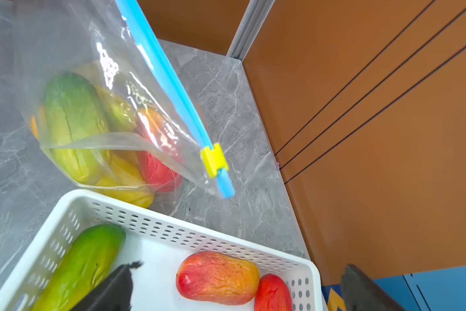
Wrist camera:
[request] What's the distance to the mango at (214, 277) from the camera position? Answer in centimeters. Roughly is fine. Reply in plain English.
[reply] It's 29 cm away.
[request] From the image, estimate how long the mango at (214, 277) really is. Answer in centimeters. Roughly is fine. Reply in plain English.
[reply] That's around 11 cm.
